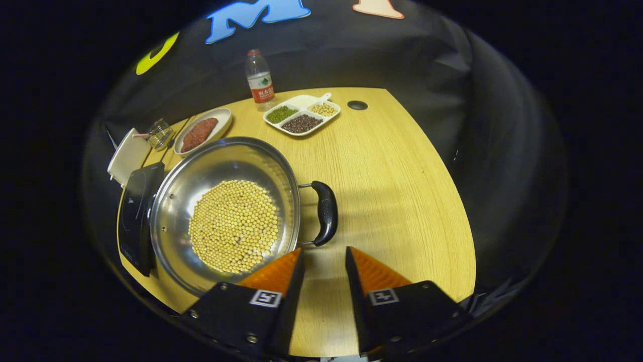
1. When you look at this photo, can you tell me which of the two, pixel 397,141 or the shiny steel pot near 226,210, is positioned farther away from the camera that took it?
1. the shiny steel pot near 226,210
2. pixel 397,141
2
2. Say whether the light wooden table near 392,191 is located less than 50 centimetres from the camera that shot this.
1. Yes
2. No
1
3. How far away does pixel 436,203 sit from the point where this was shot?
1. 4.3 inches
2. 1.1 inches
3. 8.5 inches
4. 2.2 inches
3
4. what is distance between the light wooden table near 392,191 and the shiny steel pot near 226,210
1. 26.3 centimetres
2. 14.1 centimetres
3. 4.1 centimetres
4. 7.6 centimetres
1
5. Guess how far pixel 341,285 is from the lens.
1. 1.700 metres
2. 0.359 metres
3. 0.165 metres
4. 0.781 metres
3
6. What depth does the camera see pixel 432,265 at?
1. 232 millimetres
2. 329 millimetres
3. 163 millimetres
3
